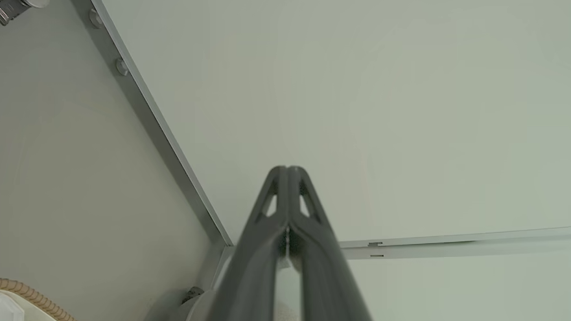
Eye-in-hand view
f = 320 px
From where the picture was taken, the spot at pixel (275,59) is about 22 inches away.
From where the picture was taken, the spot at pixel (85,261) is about 21 inches away.
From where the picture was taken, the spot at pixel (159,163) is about 29 inches away.
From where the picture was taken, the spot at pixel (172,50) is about 22 inches away.
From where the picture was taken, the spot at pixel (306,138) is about 25 inches away.
